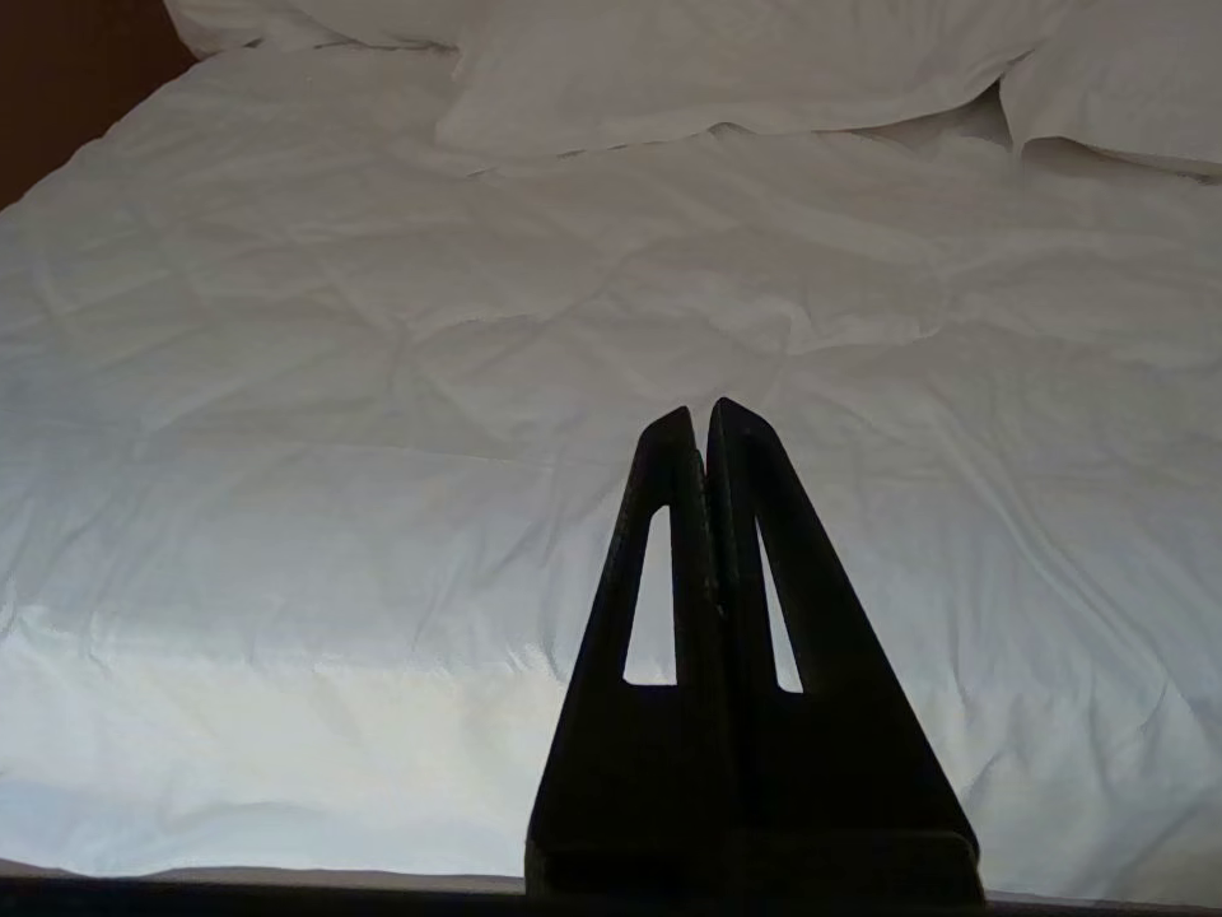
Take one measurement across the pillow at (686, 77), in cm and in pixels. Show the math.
True size ≈ 59.6 cm
Endpoints: (456, 77), (998, 77)
Size in pixels = 998 - 456 = 542 px
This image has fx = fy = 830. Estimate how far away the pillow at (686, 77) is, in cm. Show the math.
Depth = focal length · true size / size in pixels = 830 · 59.6 / 542 = 91.3 cm
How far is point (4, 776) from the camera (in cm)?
58.6
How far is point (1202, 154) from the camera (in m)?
0.797
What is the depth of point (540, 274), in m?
0.735
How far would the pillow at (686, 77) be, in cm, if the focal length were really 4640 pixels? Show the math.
Depth = focal length · true size / size in pixels = 4640 · 59.6 / 542 = 510.2 cm
